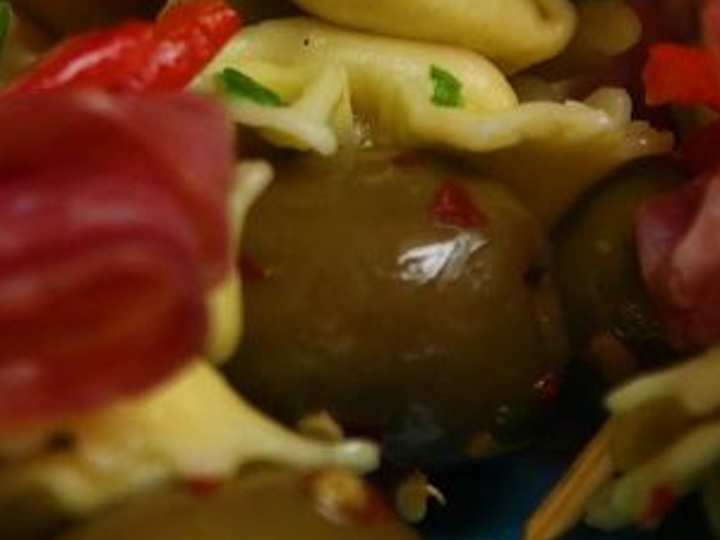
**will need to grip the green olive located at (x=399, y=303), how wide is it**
2.1 centimeters.

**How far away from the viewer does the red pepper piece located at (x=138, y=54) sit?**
20.0 centimeters.

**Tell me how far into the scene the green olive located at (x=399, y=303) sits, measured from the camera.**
19.4 centimeters.

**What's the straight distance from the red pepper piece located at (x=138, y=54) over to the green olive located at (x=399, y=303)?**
2.3 centimeters.

